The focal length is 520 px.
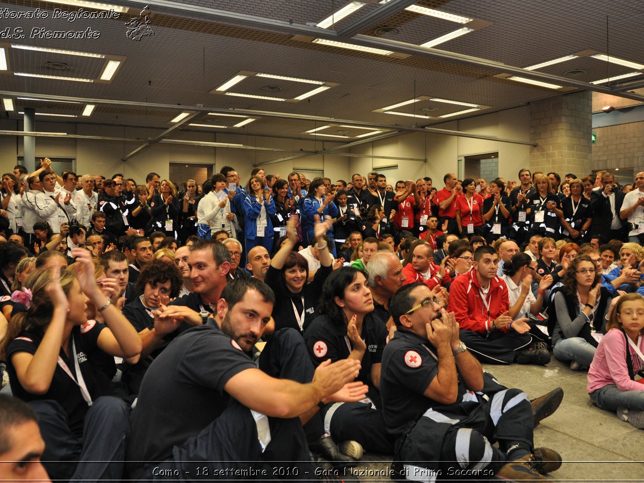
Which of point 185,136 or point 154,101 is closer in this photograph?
point 154,101

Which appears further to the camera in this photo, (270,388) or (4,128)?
(4,128)

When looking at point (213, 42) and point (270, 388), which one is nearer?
point (270, 388)

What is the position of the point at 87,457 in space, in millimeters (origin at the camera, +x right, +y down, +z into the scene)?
(-886, 819, 1981)

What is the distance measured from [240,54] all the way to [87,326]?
288 inches

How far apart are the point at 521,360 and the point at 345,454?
8.66ft

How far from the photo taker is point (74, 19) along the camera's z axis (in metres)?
6.80

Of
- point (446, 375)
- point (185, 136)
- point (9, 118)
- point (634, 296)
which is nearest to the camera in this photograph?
point (446, 375)

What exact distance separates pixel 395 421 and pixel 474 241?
398cm

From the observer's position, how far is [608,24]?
7480 millimetres

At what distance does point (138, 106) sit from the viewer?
7.84 m

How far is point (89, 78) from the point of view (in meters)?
9.92

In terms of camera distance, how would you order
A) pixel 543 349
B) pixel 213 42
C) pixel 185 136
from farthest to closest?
pixel 185 136 → pixel 213 42 → pixel 543 349

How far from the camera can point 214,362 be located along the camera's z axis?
1.85 meters

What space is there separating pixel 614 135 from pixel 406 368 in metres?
11.2

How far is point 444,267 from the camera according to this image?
6.13 m

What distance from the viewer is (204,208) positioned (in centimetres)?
809

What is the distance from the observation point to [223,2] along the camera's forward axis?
6372mm

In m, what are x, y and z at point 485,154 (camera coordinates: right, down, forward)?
(4.46, -2.37, 14.26)

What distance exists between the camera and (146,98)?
11781mm

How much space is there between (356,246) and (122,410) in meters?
4.73

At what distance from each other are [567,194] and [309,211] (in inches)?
177

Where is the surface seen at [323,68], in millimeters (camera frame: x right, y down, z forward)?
(34, -3211, 9711)
